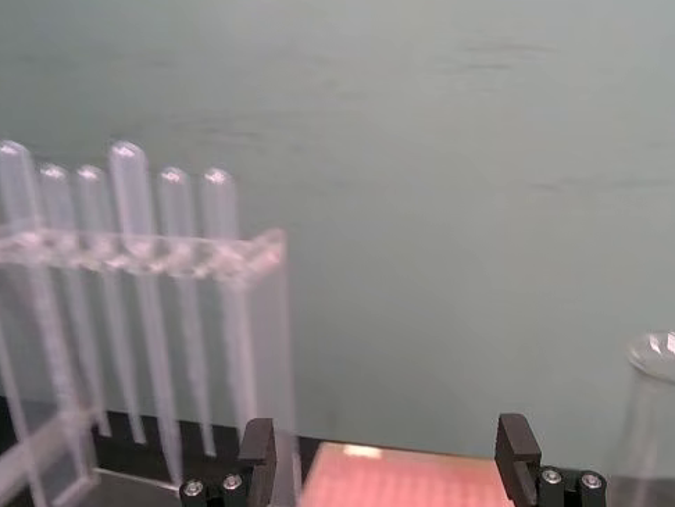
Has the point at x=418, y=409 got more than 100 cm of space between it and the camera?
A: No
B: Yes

A

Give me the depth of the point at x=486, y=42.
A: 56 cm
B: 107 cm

A

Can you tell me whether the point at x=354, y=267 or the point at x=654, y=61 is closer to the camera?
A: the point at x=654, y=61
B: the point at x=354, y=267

A

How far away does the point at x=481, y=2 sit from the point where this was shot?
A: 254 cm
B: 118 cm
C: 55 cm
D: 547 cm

C

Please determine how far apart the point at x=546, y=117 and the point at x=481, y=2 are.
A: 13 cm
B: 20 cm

A

